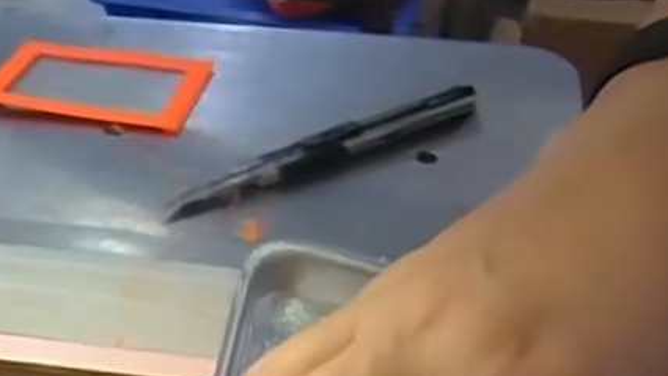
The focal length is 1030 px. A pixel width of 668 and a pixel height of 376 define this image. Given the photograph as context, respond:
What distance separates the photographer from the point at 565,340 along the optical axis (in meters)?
0.23

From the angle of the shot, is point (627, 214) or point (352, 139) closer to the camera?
point (627, 214)

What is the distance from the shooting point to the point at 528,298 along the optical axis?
0.23 m

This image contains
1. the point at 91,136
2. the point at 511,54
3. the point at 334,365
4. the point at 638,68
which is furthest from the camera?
the point at 511,54

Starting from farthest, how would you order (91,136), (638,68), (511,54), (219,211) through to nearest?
(511,54) > (91,136) > (219,211) > (638,68)

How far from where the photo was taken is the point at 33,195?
44.2 cm

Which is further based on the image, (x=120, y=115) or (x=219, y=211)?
(x=120, y=115)

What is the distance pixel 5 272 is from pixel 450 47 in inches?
9.98

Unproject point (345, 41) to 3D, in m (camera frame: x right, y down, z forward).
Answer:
(0.006, -0.074, 0.518)

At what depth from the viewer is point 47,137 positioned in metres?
0.48

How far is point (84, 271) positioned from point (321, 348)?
17.7 cm

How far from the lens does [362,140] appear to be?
462 mm

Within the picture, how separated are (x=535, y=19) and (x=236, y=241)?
714 mm

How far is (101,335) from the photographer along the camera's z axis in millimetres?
379

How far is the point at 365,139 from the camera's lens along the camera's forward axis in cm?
46.3

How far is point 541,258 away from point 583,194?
2.6 centimetres

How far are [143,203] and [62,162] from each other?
0.189ft

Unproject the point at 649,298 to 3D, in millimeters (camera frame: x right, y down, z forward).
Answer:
(72, 25, 237)

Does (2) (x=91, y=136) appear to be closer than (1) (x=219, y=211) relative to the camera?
No

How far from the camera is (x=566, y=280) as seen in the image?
237 millimetres

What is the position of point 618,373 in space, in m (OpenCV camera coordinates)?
(0.064, 0.042, 0.234)

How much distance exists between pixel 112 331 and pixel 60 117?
0.15 m

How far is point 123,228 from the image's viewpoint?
41.7cm
